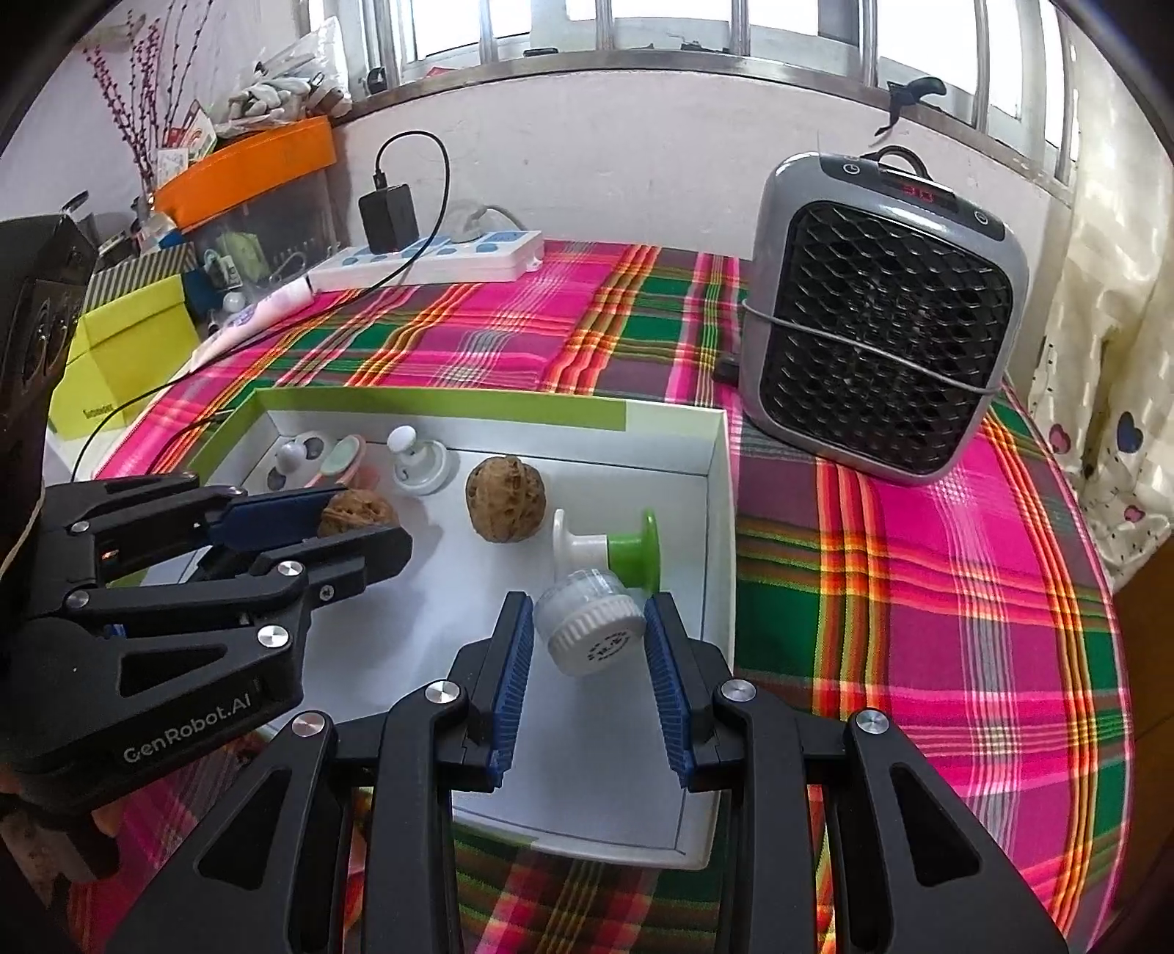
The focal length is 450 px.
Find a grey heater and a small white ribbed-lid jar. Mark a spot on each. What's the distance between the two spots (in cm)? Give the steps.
Grey heater: pixel (886, 293), depth ≈ 12.2 cm
Small white ribbed-lid jar: pixel (588, 621), depth ≈ 10.4 cm
Difference in the image plane ≈ 14.7 cm
Depth difference = 12.2 − 10.4 = 1.8 cm
Total distance = √(difference in the image plane² + depth difference²) = √(14.7² + 1.8²) = 14.8 cm
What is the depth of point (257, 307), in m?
0.327
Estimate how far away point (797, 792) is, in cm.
5.1
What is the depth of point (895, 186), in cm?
10.1
